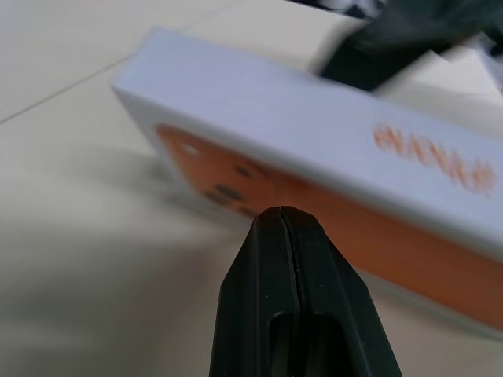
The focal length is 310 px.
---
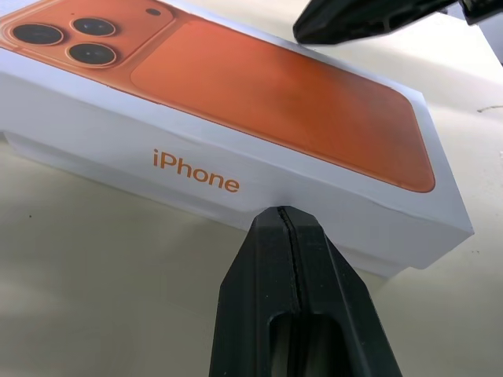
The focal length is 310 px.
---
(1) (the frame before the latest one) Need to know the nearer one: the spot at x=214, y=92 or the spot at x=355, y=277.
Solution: The spot at x=355, y=277.
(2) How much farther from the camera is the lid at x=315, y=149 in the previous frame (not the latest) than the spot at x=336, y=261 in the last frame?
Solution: 2 cm.
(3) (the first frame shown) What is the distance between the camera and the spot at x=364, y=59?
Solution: Approximately 9 cm.
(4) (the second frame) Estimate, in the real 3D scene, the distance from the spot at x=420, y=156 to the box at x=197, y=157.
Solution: Approximately 8 cm.
